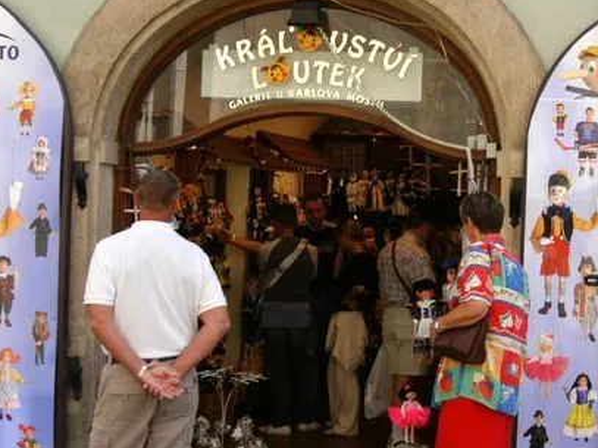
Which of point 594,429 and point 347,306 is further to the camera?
point 347,306

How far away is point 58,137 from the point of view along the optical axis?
7217 millimetres

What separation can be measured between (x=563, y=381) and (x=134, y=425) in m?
2.75

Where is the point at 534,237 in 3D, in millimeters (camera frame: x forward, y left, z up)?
(6712, -1380, -77)

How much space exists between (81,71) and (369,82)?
1.83 m

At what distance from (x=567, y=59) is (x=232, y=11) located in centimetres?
224

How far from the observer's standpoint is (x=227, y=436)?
8586mm

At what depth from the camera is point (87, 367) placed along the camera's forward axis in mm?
7320

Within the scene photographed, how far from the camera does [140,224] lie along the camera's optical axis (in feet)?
17.0

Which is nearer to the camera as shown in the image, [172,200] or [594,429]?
[172,200]

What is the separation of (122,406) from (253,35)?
3336 mm

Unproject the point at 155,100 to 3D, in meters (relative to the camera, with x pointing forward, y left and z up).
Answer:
(7.80, 0.97, 0.83)

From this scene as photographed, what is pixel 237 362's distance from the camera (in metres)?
10.6

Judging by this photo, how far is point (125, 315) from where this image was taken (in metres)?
5.09

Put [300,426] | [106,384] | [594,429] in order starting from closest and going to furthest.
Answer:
[106,384], [594,429], [300,426]

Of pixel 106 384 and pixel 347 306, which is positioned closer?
pixel 106 384

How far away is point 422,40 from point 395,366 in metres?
2.85

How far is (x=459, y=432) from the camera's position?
5.72m

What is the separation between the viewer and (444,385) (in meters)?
5.75

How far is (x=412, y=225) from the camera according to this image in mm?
9296

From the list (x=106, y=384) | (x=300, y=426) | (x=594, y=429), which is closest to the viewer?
(x=106, y=384)

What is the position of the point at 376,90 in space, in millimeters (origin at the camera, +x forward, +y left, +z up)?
(7458, -505, 864)

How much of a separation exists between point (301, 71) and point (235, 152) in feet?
9.02
